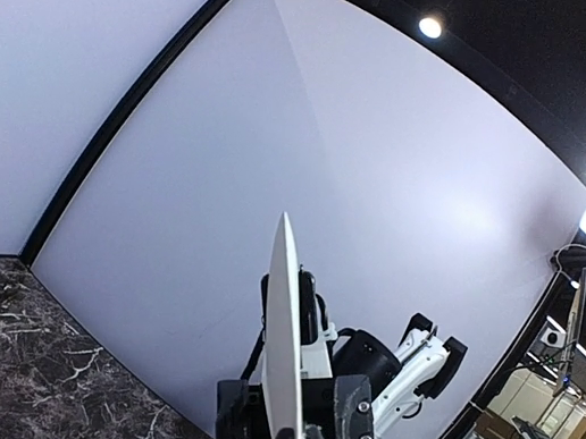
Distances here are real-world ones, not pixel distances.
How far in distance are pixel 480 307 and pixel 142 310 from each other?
28.19 inches

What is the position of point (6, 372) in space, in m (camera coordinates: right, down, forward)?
(-0.415, 0.217, 0.426)

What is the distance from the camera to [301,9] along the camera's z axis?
0.835 metres

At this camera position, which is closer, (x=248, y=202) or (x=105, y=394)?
(x=105, y=394)

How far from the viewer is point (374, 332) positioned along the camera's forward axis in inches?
29.21

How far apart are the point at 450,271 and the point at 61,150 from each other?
0.858 m

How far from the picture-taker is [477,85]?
78.3 cm

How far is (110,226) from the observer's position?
31.79 inches

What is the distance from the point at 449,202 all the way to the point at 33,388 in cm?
82.0

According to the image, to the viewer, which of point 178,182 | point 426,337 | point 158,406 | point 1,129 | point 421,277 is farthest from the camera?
point 178,182

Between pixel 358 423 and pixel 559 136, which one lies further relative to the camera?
pixel 559 136

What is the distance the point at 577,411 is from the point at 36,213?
7.096 m

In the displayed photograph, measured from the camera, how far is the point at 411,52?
0.803 m

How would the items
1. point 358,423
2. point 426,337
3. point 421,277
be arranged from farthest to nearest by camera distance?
point 421,277
point 426,337
point 358,423

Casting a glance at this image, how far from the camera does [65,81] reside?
623 millimetres

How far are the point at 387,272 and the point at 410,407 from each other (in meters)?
0.296

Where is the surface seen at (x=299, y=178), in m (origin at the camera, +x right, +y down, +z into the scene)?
(0.013, -0.083, 0.788)

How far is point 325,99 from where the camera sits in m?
0.804

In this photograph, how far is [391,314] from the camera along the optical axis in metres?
0.744

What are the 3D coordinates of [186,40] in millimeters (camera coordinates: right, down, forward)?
(-249, -426, 834)

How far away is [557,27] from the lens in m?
1.501

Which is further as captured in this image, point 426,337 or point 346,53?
point 346,53

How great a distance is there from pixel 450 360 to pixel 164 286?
576mm
